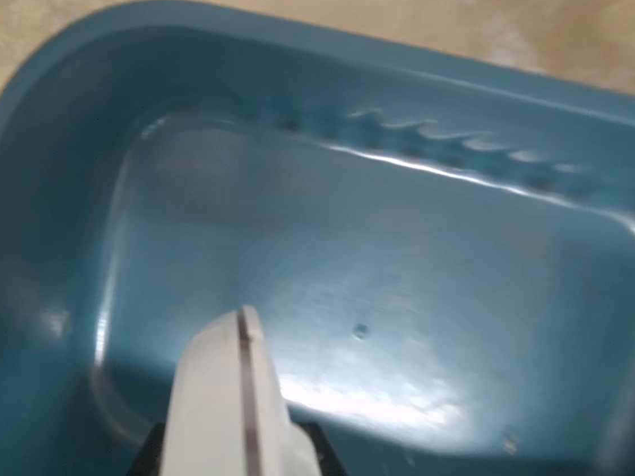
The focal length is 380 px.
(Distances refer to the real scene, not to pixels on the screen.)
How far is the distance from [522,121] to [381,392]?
0.10 meters

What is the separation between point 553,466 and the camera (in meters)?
0.18

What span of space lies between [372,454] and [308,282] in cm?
7.4

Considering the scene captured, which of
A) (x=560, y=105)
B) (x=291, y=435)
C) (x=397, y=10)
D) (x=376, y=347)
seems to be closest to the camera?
(x=291, y=435)

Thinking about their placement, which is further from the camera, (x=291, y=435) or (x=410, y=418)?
(x=410, y=418)

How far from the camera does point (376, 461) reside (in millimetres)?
167

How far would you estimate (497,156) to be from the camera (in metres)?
0.14

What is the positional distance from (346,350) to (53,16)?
0.16 m

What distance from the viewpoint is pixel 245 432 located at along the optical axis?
6.4cm

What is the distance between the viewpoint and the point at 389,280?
0.15m

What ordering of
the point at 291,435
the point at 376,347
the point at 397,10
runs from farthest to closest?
the point at 376,347 > the point at 397,10 > the point at 291,435

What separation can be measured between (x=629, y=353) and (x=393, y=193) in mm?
108

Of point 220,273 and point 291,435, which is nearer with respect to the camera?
point 291,435

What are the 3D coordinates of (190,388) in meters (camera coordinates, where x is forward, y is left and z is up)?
(0.070, 0.025, -0.027)

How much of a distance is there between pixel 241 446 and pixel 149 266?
9.7cm

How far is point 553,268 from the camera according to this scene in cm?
16.2

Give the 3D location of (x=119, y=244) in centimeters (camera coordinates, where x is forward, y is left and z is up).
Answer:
(13.7, 7.8, -0.2)

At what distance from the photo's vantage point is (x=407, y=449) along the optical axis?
0.17 meters

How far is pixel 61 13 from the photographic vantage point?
0.12 m

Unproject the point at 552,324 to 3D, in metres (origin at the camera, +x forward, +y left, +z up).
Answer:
(0.167, -0.086, -0.030)

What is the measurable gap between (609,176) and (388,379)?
0.322 ft

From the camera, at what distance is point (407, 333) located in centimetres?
15.9

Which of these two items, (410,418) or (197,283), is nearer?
(197,283)
